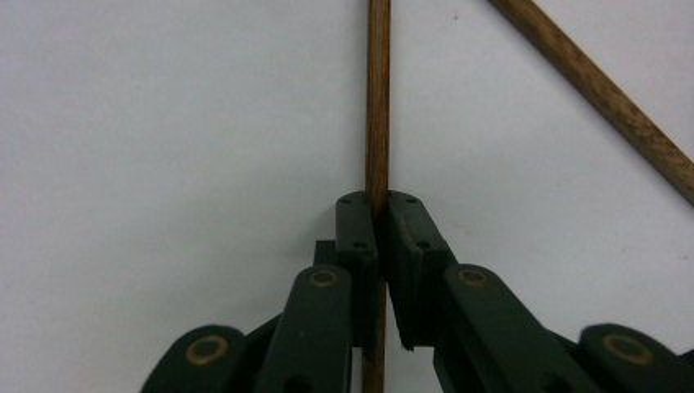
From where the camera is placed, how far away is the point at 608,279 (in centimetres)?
12.1

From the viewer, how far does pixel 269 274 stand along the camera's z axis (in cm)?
11.0

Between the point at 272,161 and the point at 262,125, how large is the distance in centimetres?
1.1

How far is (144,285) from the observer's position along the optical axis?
0.11 meters

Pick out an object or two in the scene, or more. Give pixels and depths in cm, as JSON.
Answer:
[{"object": "wooden chopstick", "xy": [377, 99], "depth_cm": 10.3}]

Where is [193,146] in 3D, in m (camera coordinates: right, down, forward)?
(-0.044, -0.015, 0.102)

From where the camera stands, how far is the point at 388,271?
0.09 metres

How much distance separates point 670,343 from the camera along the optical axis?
0.417 feet

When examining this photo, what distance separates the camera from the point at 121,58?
0.10m

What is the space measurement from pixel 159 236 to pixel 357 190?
0.06 meters

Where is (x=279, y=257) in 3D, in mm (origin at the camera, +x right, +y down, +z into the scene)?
(-21, 19, 109)

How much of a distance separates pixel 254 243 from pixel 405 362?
5.8cm

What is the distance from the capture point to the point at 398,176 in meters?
0.11

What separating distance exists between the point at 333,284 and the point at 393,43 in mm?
74

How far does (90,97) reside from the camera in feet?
0.32
